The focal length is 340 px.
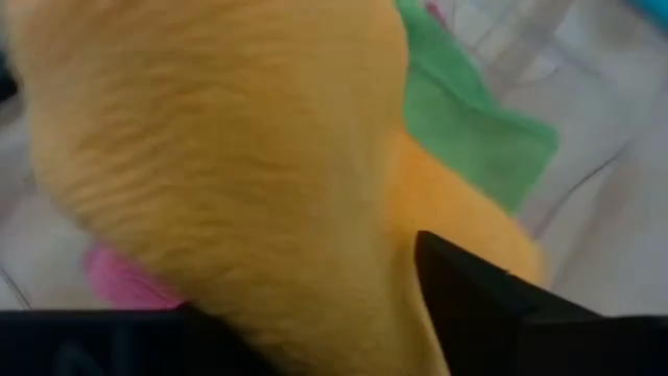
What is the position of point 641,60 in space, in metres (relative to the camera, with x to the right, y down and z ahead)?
(0.313, -0.134, 0.344)

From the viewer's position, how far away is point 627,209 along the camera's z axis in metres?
0.279

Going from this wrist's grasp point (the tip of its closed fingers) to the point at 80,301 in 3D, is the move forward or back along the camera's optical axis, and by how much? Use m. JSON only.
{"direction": "forward", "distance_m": 0.087}

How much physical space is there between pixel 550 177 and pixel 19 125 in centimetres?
39.4

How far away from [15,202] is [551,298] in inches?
11.02

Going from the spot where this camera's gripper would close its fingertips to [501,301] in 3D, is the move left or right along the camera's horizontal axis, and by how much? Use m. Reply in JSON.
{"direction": "right", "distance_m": 0.021}

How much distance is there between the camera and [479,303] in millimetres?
70

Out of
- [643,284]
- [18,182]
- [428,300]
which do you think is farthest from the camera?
[643,284]

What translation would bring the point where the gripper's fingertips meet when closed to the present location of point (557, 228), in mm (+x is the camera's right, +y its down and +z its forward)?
(164, 10, 154)

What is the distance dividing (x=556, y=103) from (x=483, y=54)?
8.0 cm

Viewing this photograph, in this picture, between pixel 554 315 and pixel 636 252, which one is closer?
pixel 554 315

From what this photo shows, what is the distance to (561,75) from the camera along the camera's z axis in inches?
12.56

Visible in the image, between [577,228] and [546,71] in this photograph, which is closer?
[577,228]

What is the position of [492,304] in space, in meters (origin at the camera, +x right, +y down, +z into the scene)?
(0.030, 0.022, 0.066)

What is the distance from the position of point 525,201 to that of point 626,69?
0.673 ft

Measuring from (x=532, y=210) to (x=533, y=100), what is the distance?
0.350 ft

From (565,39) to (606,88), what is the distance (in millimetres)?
64

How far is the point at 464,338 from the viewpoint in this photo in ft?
0.250

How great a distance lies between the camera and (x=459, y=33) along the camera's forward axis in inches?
12.48

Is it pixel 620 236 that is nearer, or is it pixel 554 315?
pixel 554 315

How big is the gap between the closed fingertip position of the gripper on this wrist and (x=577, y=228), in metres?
0.240

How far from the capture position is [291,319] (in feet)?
0.240

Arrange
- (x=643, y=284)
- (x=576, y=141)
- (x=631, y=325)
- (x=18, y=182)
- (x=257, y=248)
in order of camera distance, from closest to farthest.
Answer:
(x=631, y=325), (x=257, y=248), (x=18, y=182), (x=643, y=284), (x=576, y=141)

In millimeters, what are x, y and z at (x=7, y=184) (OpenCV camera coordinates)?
(-206, -4, 210)

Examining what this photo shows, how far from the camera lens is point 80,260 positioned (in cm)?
20.3

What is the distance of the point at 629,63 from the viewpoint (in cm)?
34.0

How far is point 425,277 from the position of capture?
3.80 inches
